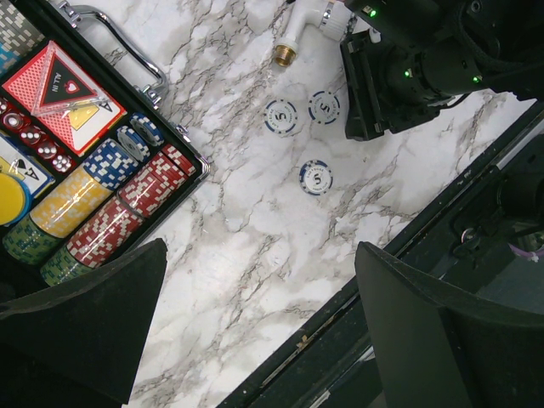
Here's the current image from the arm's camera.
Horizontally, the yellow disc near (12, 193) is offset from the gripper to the left.
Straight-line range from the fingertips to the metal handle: 0.326 meters.
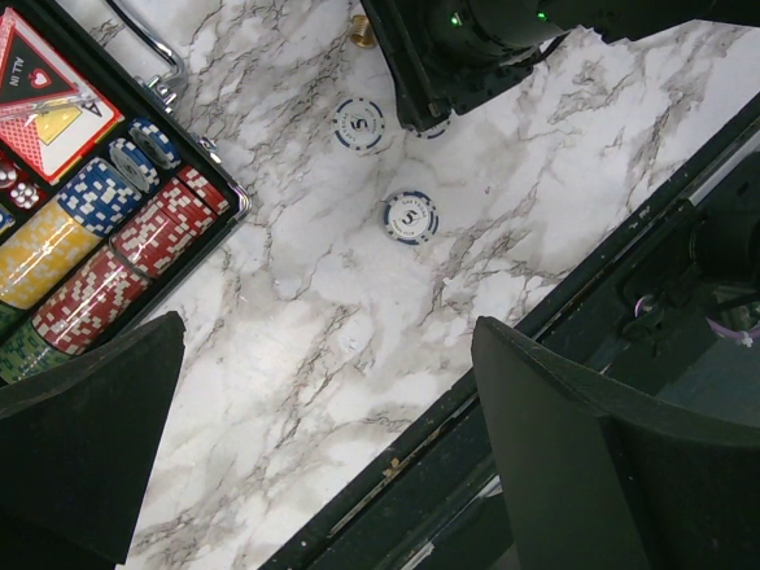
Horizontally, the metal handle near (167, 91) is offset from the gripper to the left.
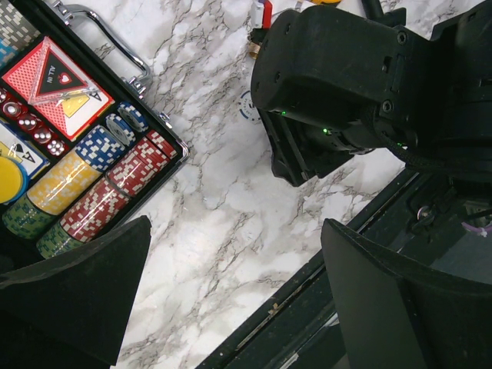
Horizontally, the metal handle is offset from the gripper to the left.
